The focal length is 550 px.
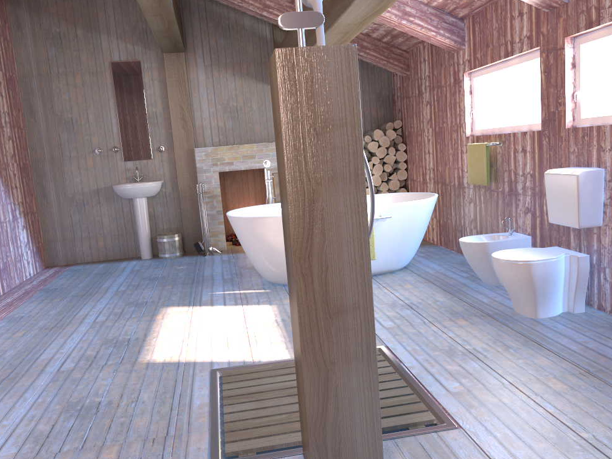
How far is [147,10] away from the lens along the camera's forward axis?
478cm

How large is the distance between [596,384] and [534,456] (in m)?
0.74

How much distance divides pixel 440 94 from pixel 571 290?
2.85 metres

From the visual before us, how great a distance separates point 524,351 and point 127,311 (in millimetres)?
3006

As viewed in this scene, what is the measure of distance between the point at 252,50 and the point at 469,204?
3422mm

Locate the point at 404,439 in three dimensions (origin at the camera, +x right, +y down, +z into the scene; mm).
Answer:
(390, 834, 2192)

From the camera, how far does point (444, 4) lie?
4.84m

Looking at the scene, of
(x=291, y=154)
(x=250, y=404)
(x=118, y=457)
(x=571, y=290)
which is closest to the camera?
(x=291, y=154)

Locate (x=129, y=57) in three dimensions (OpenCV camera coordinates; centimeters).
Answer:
(-214, -209, 673)

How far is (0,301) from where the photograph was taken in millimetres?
5203

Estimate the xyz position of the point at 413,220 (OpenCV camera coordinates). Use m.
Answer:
(0.94, -0.08, 4.84)

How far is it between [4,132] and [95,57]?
4.66 ft

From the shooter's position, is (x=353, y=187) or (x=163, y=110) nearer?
(x=353, y=187)

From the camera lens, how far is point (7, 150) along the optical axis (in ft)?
19.7

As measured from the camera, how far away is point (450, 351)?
3068 mm

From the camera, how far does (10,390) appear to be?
9.90ft

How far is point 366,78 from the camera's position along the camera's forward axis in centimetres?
723

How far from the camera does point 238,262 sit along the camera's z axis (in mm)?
6116

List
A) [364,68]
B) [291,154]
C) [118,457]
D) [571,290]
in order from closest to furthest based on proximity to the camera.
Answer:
[291,154] < [118,457] < [571,290] < [364,68]

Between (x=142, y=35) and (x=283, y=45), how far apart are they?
72.9 inches

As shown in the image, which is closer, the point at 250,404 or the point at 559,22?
the point at 250,404

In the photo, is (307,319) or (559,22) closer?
(307,319)

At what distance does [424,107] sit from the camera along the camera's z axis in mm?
6214
